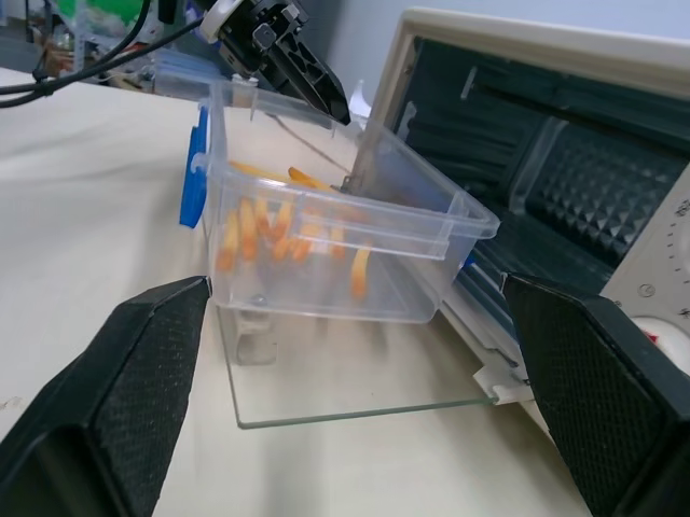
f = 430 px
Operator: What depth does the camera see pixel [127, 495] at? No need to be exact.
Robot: about 0.06 metres
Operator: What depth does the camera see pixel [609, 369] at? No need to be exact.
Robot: about 0.06 metres
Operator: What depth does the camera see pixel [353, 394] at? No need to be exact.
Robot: about 0.22 metres
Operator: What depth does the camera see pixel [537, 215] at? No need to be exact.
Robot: about 0.46 metres
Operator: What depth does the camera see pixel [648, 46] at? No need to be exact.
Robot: about 0.18 metres
